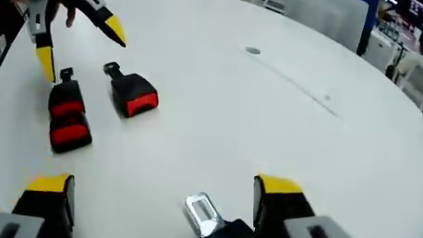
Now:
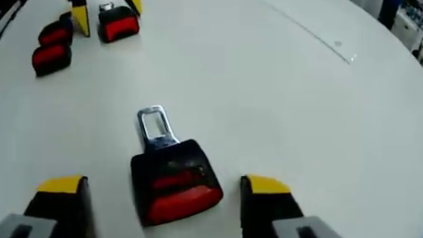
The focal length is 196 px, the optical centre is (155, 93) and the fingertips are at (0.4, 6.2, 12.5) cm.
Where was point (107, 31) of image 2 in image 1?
[128, 106]
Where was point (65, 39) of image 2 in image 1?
[79, 111]
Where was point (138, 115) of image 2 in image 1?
[185, 202]
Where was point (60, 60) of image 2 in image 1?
[83, 139]
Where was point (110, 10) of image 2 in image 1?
[121, 77]
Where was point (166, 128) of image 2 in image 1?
[213, 211]
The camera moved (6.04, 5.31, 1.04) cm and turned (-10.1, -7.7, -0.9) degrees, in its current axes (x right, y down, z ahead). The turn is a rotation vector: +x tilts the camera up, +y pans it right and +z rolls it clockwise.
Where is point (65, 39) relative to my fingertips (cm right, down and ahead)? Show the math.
Same point in image 1: (79, 111)
Lens distortion: too large to triangulate
Depth by eye ~ 24.5 cm
Right of the camera ~ -12.6 cm
Down from the camera ~ -7.6 cm
Offset = (right, down, depth) - fingertips = (-12.6, -7.6, 24.5) - (0.4, 6.2, 12.5) = (-13.0, -13.8, 12.0) cm
Is that point where the fingertips would close? no
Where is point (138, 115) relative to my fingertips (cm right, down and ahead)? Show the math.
Same point in image 1: (185, 202)
Lens distortion: significant, but it mostly cancels in the depth
Without the rotation = (185, 202) rotated by (10.1, 7.7, 0.9) degrees = (208, 163)
Disparity in x = 208 - 138 = 70 px
Pixels from centre = 208 - 155 = 53 px
Depth = (focal length * move right - pixels from centre * move ahead) / disparity = (196 * 6.04 - 53 * 1.04) / 70 = (1183.84 - 55.12) / 70 = 1128.72 / 70 = 16.1 cm
Right of the camera = (x - centre x) * depth / focal length = (138 - 155) * 16.1 / 196 = -1.4 cm
Down from the camera = (y - centre y) * depth / focal length = (115 - 93) * 16.1 / 196 = 1.8 cm
Offset = (right, down, depth) - fingertips = (-1.4, 1.8, 16.1) - (0.4, 6.2, 12.5) = (-1.8, -4.4, 3.6) cm
Is that point where the fingertips would close? no
